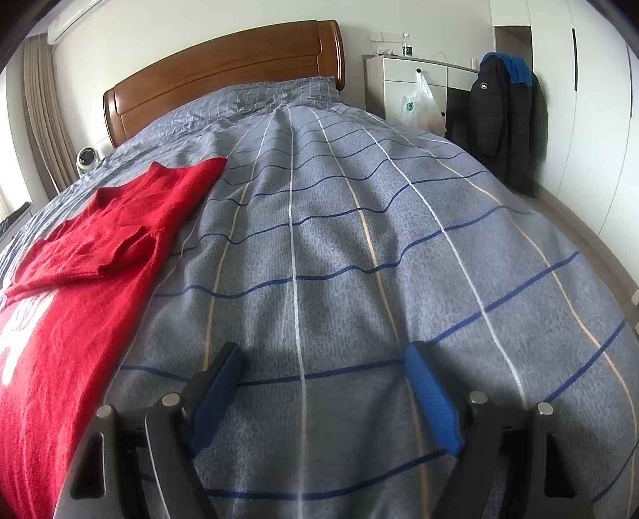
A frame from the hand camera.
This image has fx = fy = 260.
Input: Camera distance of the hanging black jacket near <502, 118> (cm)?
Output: 100.5 centimetres
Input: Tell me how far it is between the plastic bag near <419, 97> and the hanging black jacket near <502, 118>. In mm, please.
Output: 503 millimetres
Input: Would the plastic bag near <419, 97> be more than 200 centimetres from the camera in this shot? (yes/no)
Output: no
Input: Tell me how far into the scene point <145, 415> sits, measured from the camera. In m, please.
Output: 0.057 metres
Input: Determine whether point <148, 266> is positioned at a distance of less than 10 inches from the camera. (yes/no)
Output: yes
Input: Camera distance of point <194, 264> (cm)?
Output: 14.4 centimetres
